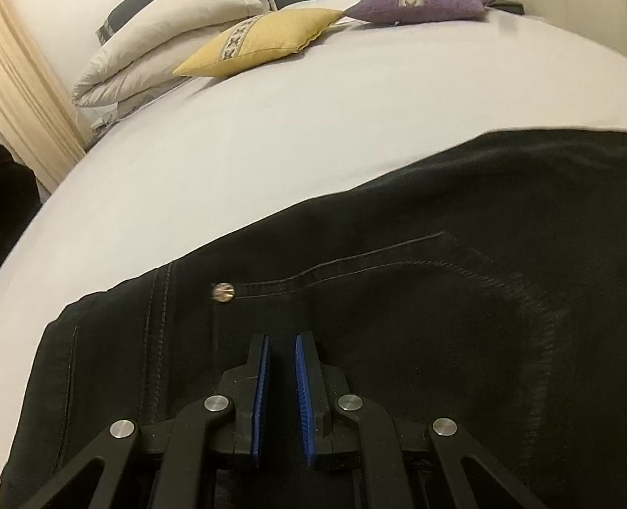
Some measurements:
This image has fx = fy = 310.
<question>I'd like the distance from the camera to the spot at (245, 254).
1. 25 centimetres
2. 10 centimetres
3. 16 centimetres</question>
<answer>3. 16 centimetres</answer>
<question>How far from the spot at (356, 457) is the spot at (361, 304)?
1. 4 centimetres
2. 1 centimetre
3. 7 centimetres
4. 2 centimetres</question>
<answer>3. 7 centimetres</answer>
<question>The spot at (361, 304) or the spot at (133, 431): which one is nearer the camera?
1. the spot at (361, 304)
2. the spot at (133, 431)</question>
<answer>2. the spot at (133, 431)</answer>
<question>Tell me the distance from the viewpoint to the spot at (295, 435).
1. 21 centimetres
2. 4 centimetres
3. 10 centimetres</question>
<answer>3. 10 centimetres</answer>
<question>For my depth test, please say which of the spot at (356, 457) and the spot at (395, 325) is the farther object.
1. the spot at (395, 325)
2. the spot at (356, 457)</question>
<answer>1. the spot at (395, 325)</answer>
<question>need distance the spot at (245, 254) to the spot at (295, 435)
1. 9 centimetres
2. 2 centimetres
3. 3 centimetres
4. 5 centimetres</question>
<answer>1. 9 centimetres</answer>
